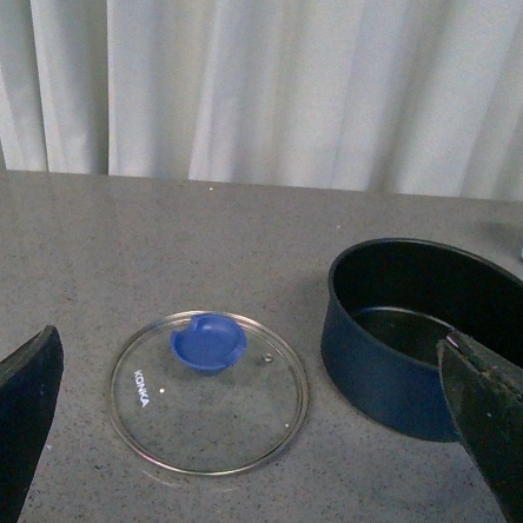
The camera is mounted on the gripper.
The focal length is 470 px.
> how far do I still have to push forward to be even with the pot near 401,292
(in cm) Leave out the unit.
30.5
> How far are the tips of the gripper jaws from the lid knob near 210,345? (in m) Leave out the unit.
0.279
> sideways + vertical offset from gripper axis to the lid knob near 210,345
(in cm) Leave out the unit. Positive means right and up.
-0.3, -18.6
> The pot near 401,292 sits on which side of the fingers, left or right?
right
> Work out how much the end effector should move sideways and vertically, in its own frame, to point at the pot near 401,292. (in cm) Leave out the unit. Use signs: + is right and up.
19.0, -20.5
